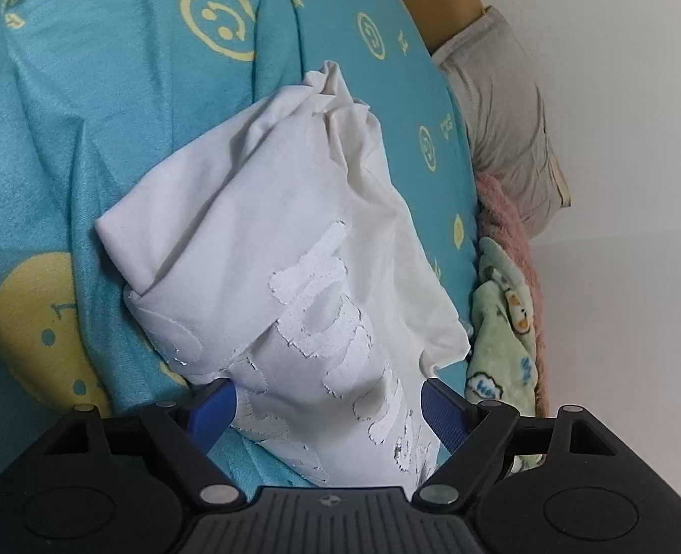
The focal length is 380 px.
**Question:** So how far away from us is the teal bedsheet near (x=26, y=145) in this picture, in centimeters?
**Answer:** 9.8

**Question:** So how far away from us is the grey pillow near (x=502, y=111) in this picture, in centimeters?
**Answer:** 80.6

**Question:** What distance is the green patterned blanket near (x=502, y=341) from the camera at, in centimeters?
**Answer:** 66.2

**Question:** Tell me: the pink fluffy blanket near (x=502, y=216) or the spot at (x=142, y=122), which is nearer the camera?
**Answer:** spot at (x=142, y=122)

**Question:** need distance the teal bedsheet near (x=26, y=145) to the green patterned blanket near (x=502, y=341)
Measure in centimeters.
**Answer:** 72.9

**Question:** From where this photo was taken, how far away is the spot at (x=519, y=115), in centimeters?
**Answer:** 82.0

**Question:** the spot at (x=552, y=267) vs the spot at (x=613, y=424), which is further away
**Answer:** spot at (x=552, y=267)

